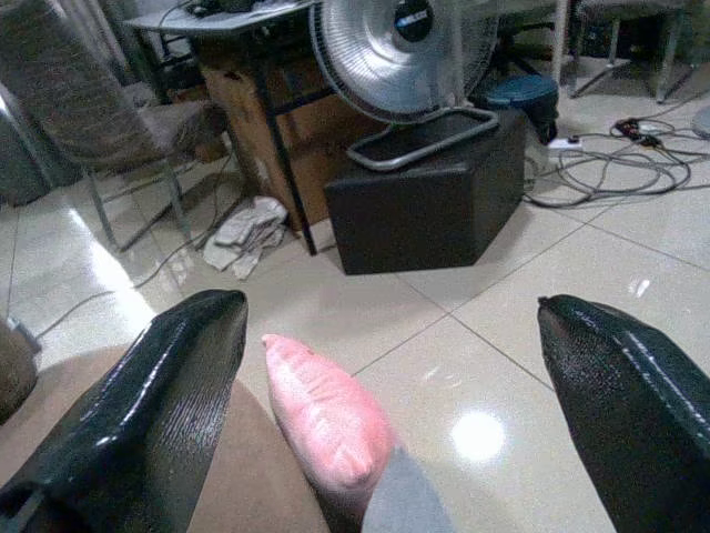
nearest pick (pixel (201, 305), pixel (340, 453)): Pixel (201, 305)
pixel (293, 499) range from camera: 46.3 cm
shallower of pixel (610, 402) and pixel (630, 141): Pixel (610, 402)
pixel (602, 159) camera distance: 144.4 cm
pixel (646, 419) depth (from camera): 6.7 cm
